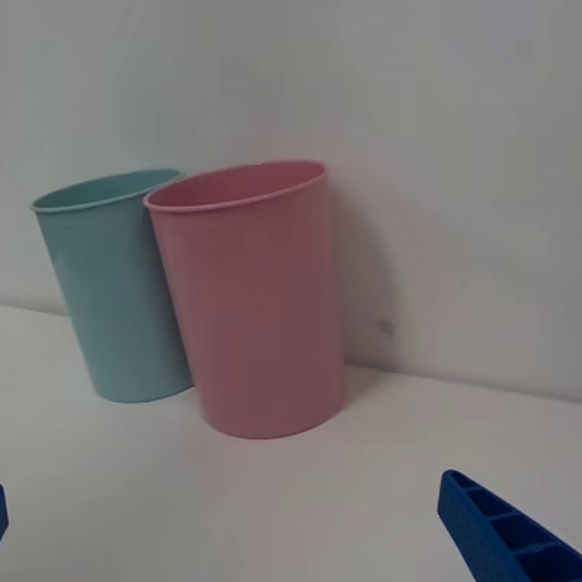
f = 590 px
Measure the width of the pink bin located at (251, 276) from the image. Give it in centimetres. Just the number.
14.1
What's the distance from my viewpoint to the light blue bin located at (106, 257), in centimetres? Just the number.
56.3
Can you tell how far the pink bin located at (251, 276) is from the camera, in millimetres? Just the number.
470
